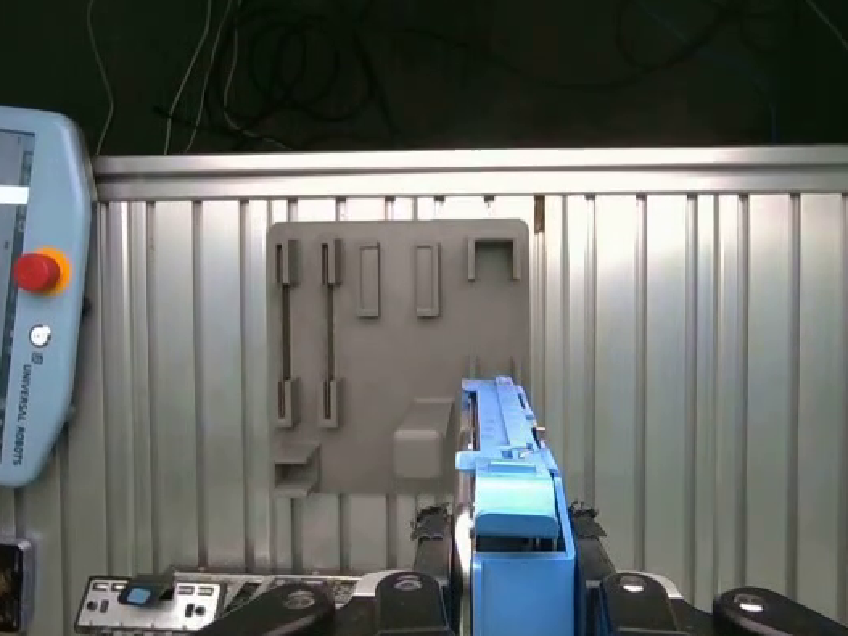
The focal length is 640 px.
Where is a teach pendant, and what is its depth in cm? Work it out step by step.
Position in the image: (5, 316)
Endpoints: (17, 108), (17, 487)
Apparent size = 487 - 108 = 379 px
Real size ≈ 29.4 cm
Distance from the camera = focal length · real size / apparent size = 640 · 29.4 / 379 = 49.6 cm
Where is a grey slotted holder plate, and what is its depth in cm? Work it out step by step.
Position in the image: (399, 356)
Endpoints: (395, 222), (398, 494)
Apparent size = √((398 - 395)² + (494 - 222)²) = 272 px
Real size ≈ 21.6 cm
Distance from the camera = focal length · real size / apparent size = 640 · 21.6 / 272 = 50.8 cm
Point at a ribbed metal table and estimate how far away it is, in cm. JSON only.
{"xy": [745, 382], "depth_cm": 49.9}
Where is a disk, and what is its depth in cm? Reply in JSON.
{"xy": [502, 437], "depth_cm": 17.5}
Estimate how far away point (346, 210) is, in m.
0.512
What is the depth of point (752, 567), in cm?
50.1
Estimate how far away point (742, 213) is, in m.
0.498
